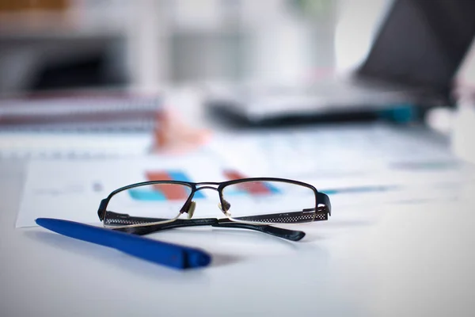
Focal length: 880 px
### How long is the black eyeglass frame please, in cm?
about 13.6 centimeters

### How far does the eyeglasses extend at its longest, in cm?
about 14.4 centimeters

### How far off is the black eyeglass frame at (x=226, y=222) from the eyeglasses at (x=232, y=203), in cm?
about 4.8 centimeters

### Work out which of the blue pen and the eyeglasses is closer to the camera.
the blue pen

